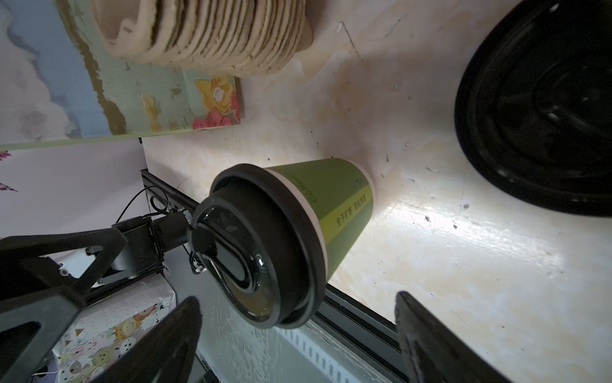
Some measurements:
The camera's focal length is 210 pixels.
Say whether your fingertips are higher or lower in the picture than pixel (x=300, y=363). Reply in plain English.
In the picture, the fingertips appear higher than pixel (x=300, y=363).

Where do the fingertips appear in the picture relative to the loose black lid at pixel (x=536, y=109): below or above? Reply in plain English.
In the picture, the fingertips are below the loose black lid at pixel (x=536, y=109).

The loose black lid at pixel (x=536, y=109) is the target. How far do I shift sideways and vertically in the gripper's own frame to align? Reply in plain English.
To center the loose black lid at pixel (x=536, y=109) on the tool axis, the gripper moves 11.5 centimetres to the right and 7.2 centimetres up.

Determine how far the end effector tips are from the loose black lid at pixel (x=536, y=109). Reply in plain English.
The gap from the gripper tips to the loose black lid at pixel (x=536, y=109) is around 14.3 centimetres.

